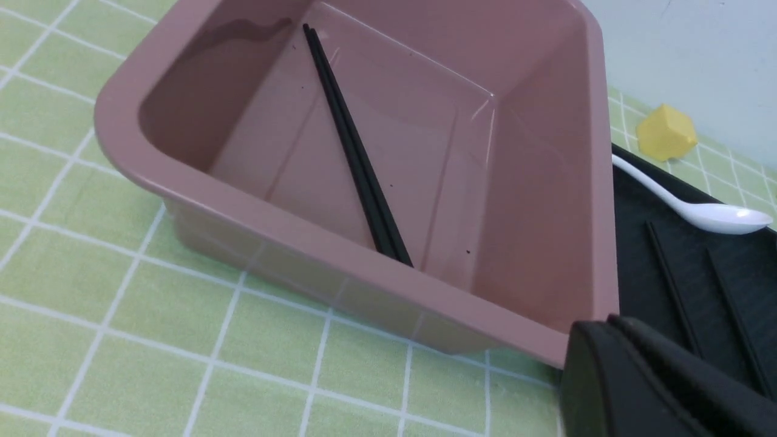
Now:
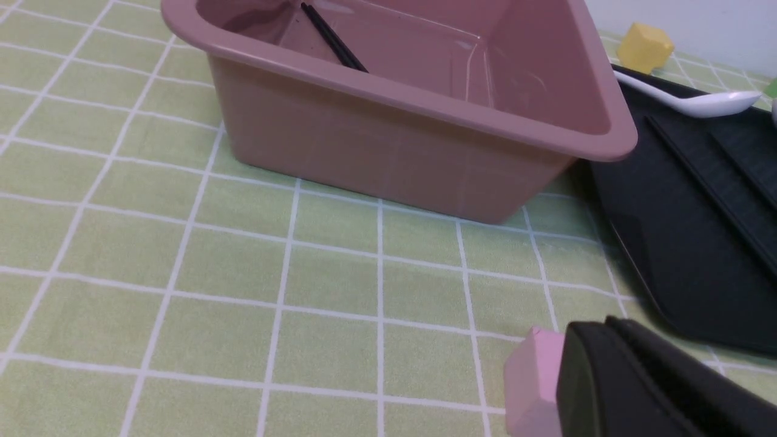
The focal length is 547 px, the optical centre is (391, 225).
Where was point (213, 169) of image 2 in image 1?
[148, 250]
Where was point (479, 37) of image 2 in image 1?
[493, 95]
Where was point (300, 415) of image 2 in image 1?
out of view
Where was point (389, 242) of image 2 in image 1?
[327, 369]
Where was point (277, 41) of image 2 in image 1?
[264, 78]
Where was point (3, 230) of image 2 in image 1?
out of view
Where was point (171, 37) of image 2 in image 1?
hidden
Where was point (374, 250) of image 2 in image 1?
[307, 380]
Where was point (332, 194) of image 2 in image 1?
[278, 297]
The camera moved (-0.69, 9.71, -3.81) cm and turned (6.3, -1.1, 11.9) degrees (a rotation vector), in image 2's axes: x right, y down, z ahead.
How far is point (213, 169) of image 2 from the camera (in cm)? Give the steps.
In image 1: (148, 250)
Lens distortion: small
Without the rotation = (148, 250) rotated by (-6.3, 1.1, -11.9) degrees = (173, 359)
Shift in y = 359 - 169 = 190 px
Pixels from centre = 359 - 225 = 134 px
Depth = (focal length * move down - pixels from centre * move ahead) / shift = (547 * 9.71 - 134 * (-3.81)) / 190 = (5311.37 - (-510.54)) / 190 = 5821.91 / 190 = 30.6 cm
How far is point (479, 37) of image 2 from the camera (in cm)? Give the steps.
In image 1: (493, 95)
Lens distortion: small
Without the rotation = (493, 95) rotated by (-6.3, 1.1, -11.9) degrees = (479, 138)
Shift in y = 138 - 37 = 101 px
Pixels from centre = 138 - 225 = -87 px
Depth = (focal length * move down - pixels from centre * move ahead) / shift = (547 * 9.71 - (-87) * (-3.81)) / 101 = (5311.37 - 331.47) / 101 = 4979.9 / 101 = 49.3 cm
